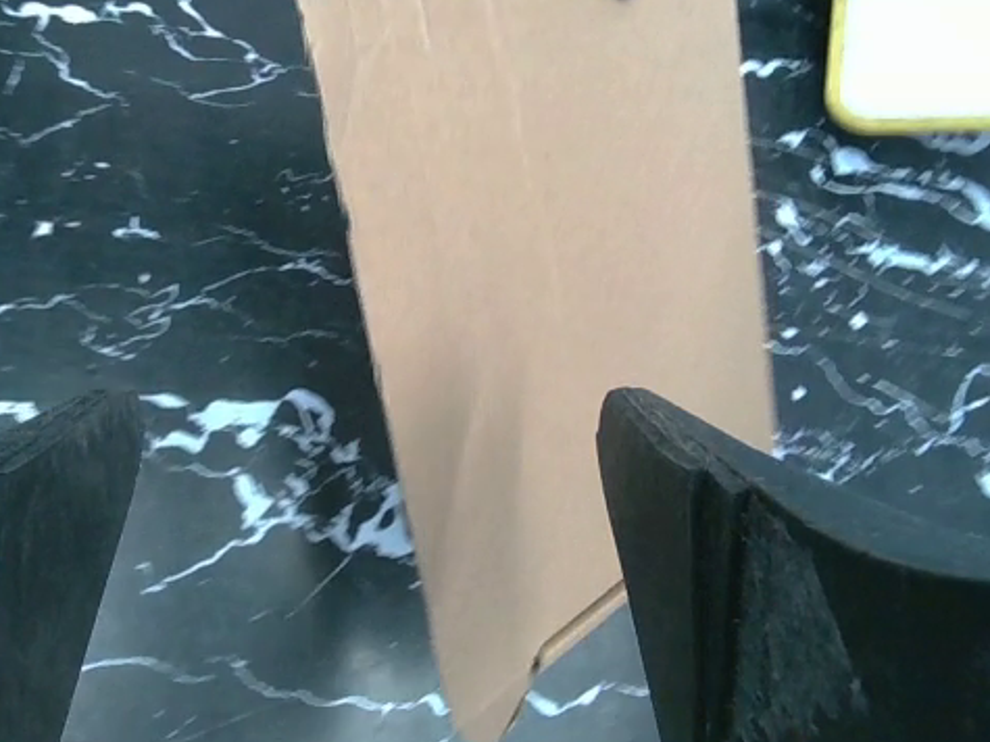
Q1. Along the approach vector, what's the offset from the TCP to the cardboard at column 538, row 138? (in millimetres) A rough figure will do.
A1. 74 millimetres.

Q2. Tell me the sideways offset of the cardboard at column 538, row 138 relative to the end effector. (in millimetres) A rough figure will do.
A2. 41 millimetres to the right.

